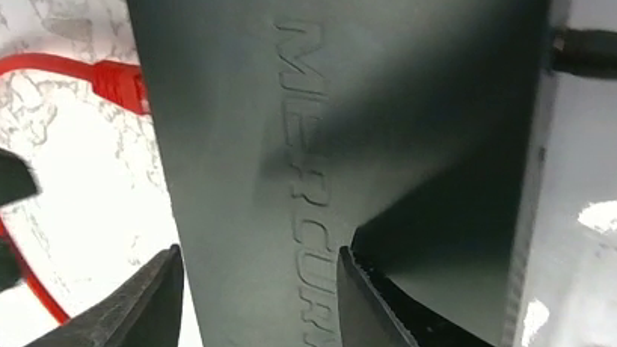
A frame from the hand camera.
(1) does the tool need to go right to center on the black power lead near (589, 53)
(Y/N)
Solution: Y
